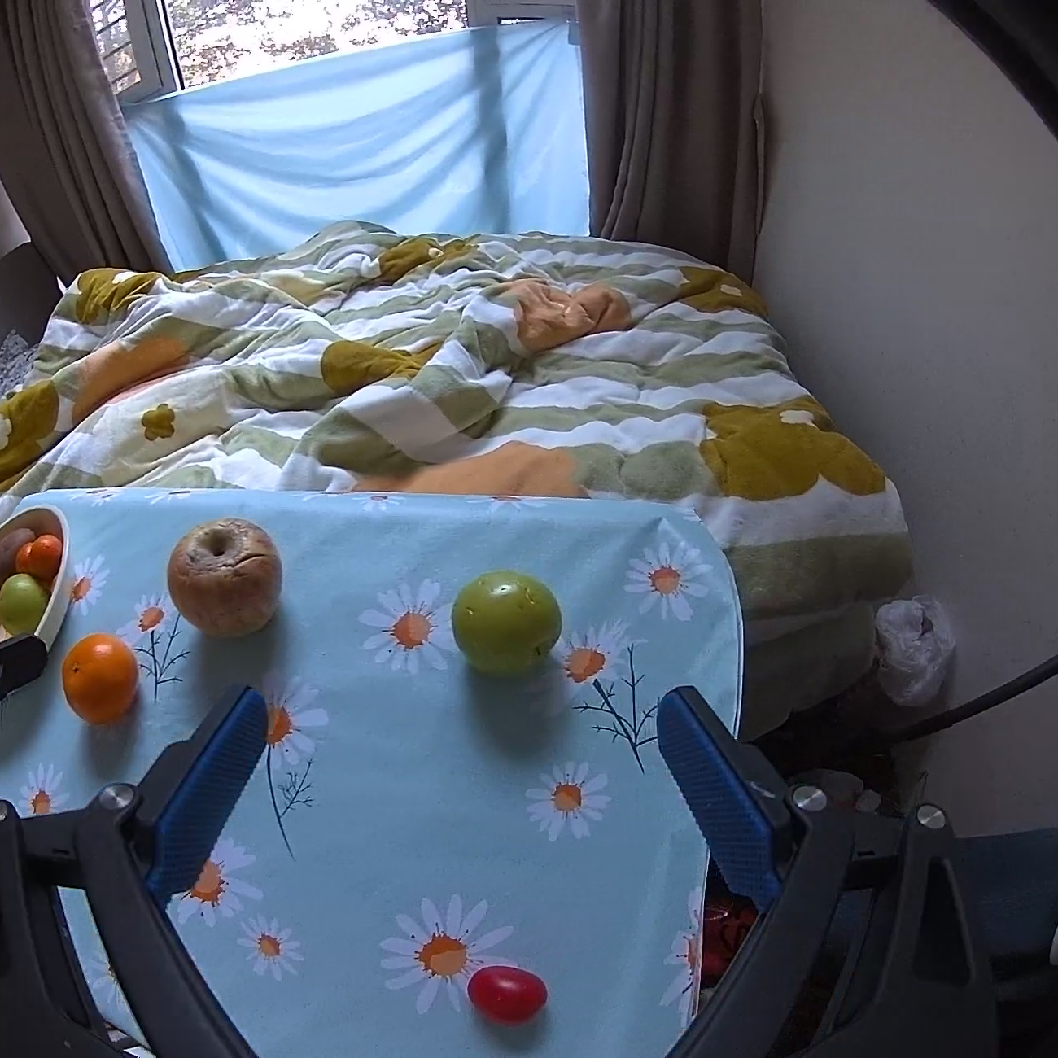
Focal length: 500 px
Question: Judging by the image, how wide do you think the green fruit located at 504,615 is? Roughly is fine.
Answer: 2in

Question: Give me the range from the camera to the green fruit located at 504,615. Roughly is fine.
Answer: 9in

